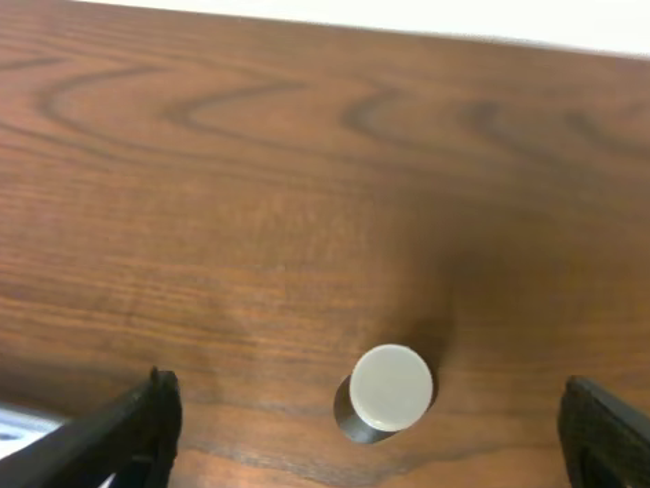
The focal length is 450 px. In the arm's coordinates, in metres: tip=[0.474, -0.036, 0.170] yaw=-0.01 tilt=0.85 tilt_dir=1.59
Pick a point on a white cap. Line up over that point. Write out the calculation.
White cap: pixel (390, 383)
Where the gripper would land: (373, 423)
Error right in the image ≈ 0.006 m
Error up in the image ≈ 0.013 m
Image right, in the arm's axes = (cos(yaw), sin(yaw)) = (cos(-0.01), sin(-0.01)) = (1.000, -0.010)
Image up, in the arm's axes = (-sin(yaw), cos(yaw)) = (0.010, 1.000)
Move = error right × image right + error up × image up = 0.006 × (1.000, -0.010) + 0.013 × (0.010, 1.000) = (0.006, 0.013) m
Goal = tip + move = (0.474, -0.036) + (0.006, 0.013) = (0.480, -0.023) m
Length of the move = √(0.006² + 0.013²) = 0.014 m
Lined up before the move (within 0.02 m)? 0.014 < 0.02, so yes
